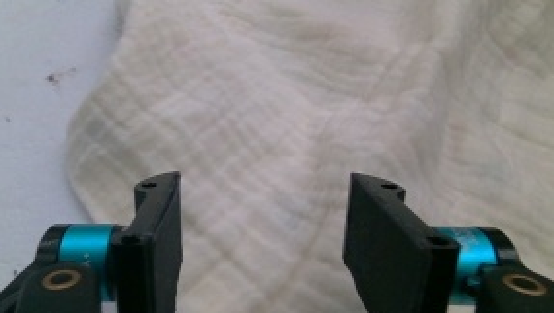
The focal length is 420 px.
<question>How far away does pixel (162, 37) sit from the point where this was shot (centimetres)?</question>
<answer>The image puts pixel (162, 37) at a depth of 19 centimetres.</answer>
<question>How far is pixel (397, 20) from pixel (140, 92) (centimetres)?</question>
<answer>The distance from pixel (397, 20) to pixel (140, 92) is 14 centimetres.</answer>
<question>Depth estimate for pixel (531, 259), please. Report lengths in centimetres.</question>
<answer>The camera is separated from pixel (531, 259) by 16 centimetres.</answer>
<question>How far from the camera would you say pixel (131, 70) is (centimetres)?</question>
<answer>The z-distance from the camera to pixel (131, 70) is 17 centimetres.</answer>
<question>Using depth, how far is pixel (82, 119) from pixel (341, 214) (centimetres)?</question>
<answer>The Euclidean distance from pixel (82, 119) to pixel (341, 214) measures 10 centimetres.</answer>
